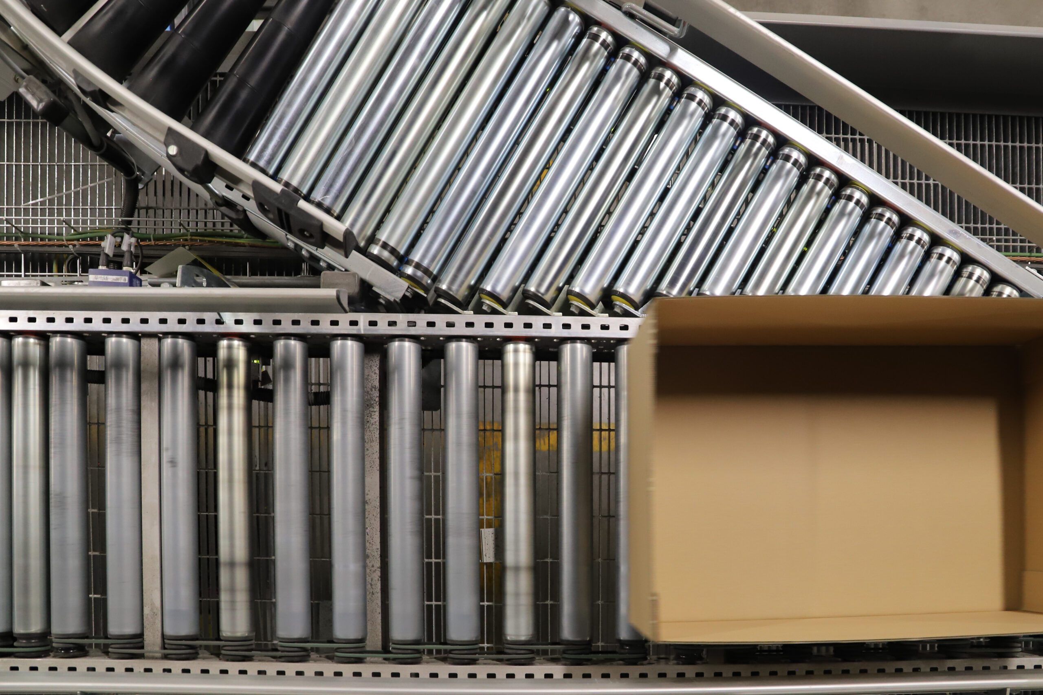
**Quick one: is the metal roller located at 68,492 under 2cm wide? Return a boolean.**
false

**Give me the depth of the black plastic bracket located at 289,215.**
roughly 99cm

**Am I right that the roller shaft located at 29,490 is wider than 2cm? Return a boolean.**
true

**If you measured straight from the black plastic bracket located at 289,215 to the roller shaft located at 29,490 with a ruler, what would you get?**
roughly 51cm

